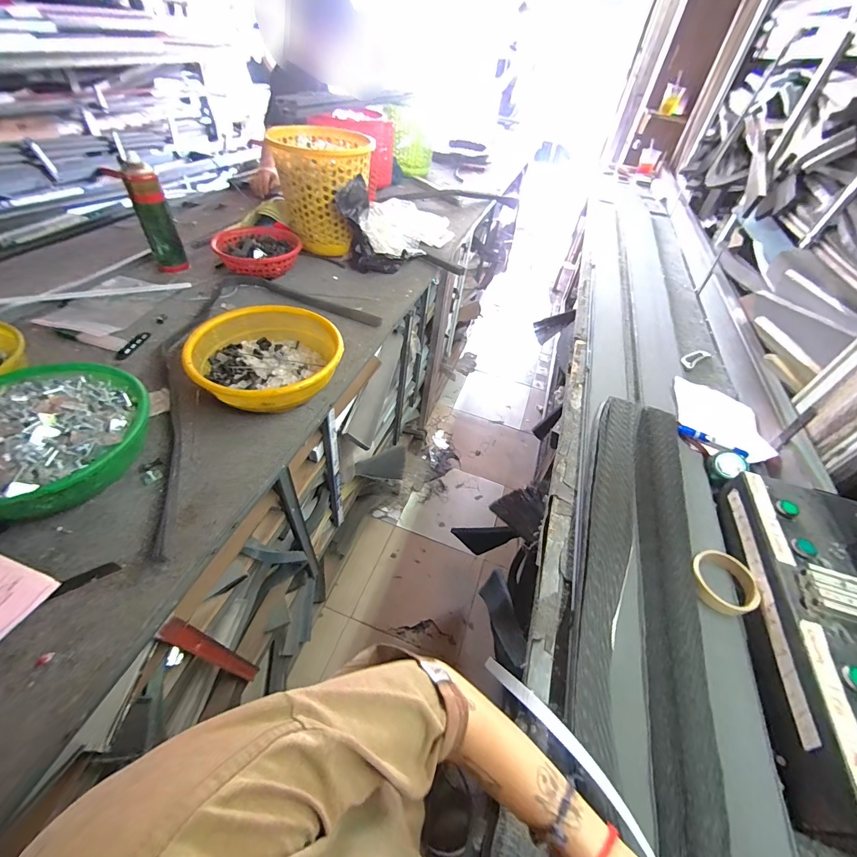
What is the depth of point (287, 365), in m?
0.584
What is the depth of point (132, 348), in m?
0.664
